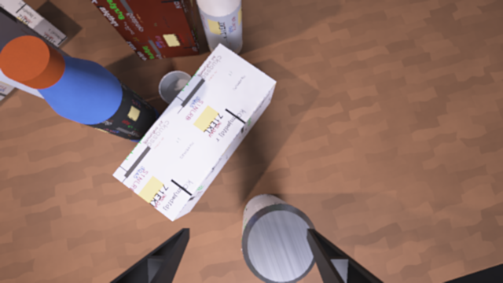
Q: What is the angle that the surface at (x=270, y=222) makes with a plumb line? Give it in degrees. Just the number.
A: 90
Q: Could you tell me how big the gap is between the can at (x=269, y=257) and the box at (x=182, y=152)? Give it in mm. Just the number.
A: 51
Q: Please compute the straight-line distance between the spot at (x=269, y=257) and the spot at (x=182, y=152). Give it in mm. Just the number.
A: 127
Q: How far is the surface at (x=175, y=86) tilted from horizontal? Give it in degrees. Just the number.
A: 2
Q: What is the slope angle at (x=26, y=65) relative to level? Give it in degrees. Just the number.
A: 0
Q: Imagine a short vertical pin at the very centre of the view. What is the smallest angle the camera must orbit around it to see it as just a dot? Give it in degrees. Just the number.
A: 10
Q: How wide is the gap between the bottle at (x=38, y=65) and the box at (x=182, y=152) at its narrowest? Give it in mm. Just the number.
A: 21
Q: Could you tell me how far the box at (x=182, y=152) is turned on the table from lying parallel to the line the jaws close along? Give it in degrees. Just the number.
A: 55
